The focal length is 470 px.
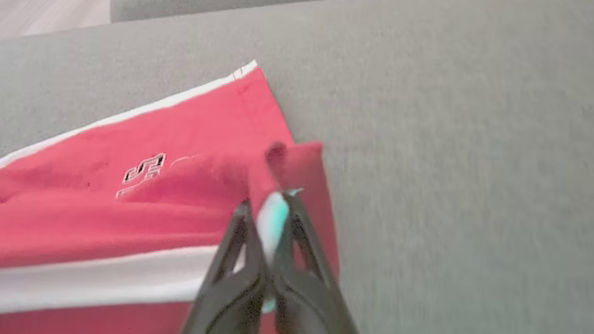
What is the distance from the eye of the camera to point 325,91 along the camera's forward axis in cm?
28.6

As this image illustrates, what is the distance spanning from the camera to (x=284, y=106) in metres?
0.285

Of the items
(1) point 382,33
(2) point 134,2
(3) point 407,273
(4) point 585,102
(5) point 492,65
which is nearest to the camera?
(3) point 407,273

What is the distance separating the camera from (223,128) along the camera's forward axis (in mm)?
267

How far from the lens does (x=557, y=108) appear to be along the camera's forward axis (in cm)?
24.3

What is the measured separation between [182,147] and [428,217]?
13.6cm

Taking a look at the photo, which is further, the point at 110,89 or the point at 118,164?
the point at 110,89

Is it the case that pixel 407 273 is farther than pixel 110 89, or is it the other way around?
pixel 110 89

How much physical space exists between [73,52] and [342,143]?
0.291 meters

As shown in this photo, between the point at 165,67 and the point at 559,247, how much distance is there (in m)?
0.279

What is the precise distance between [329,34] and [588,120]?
173mm

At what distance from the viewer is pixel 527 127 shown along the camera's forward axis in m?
0.237

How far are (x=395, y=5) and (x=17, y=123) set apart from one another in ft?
0.980

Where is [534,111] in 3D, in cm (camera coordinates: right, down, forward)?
(12.0, -2.8, 24.4)

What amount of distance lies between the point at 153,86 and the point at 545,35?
0.846 feet

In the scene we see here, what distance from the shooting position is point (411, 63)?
0.290 meters

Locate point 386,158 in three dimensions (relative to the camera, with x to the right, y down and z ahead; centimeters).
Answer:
(4.5, -0.4, 23.9)

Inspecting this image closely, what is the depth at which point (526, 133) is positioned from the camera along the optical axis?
0.770ft

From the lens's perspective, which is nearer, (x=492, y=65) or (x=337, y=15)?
(x=492, y=65)

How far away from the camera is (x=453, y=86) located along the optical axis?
268 mm

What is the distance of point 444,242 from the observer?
0.203m

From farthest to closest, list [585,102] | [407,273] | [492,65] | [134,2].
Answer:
[134,2] > [492,65] > [585,102] > [407,273]

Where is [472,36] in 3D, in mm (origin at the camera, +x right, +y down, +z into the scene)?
(110, -82, 301)
